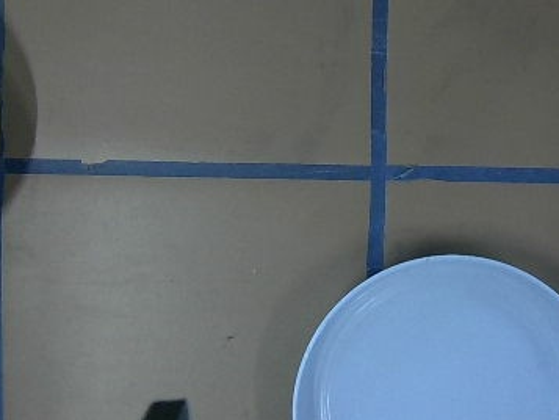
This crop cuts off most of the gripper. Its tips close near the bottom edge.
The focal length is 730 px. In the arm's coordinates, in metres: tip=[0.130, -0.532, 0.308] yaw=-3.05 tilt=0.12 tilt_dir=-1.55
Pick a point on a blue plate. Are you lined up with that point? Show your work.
Blue plate: pixel (453, 401)
Spot straight below the gripper: (370, 245)
Gap right in the image ≈ 0.051 m
Gap up in the image ≈ -0.104 m
Image right, in the arm's axes = (cos(yaw), sin(yaw)) = (cos(-3.05), sin(-3.05)) = (-0.996, -0.091)
Image up, in the arm's axes = (-sin(yaw), cos(yaw)) = (0.091, -0.996)
Move = gap right * image right + gap up * image up = 0.051 * (-0.996, -0.091) + (-0.104) * (0.091, -0.996) = (-0.060, 0.099) m
New position = tip + move = (0.130, -0.532) + (-0.060, 0.099) = (0.070, -0.433) m
Distance to move = sqrt((-0.060)^2 + 0.099^2) = 0.116 m
Lined up (within 0.02 m)? 0.116 >= 0.02, so no
